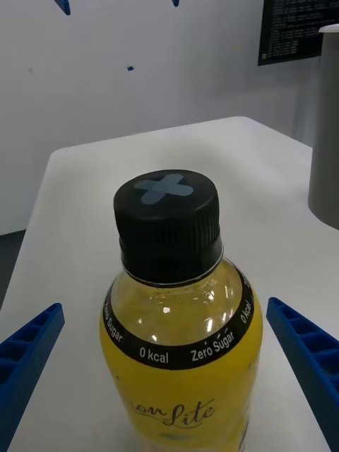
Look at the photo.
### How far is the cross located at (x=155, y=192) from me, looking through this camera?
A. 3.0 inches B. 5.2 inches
A.

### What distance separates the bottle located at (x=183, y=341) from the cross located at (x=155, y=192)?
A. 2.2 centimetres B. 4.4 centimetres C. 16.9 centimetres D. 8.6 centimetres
B.

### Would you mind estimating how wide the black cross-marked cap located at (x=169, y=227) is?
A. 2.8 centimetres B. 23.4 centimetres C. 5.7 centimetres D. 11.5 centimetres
A.

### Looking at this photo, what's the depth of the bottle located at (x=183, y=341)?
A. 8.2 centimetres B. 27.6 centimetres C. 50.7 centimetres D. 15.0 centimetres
A.

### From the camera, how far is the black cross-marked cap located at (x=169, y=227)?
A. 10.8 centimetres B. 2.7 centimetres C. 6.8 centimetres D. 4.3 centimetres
C.

